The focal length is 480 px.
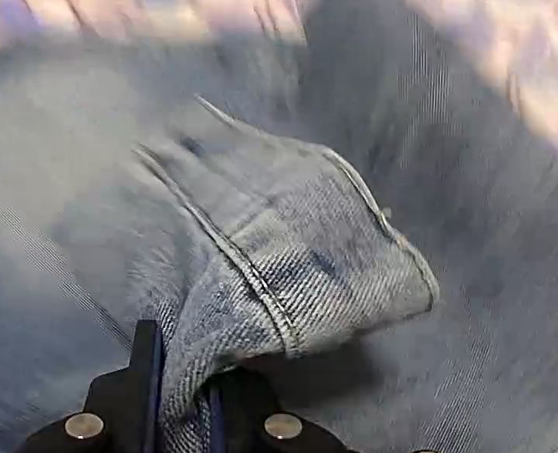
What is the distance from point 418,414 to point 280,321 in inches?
4.61

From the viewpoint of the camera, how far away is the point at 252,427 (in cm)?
8.4

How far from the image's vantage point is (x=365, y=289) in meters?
0.105

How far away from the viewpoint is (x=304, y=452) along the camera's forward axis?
7.8 cm

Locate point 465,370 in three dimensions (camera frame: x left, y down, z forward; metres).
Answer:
(-0.083, 0.061, 0.188)

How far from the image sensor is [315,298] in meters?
0.103

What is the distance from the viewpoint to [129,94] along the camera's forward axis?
0.731ft

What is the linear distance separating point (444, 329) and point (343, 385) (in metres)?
0.049

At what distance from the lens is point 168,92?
0.743 feet

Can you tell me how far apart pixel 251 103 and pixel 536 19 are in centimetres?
25.9

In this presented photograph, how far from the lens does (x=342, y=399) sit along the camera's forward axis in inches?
7.14

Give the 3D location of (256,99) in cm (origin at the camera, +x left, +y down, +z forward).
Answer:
(1.0, -6.5, 23.9)

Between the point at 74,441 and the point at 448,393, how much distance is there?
0.161 metres

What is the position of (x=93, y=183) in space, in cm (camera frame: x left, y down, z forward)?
(8.0, -1.9, 19.5)

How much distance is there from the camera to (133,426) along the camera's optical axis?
0.079 m

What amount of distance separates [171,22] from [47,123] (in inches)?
4.41

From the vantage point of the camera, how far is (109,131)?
20.9 cm
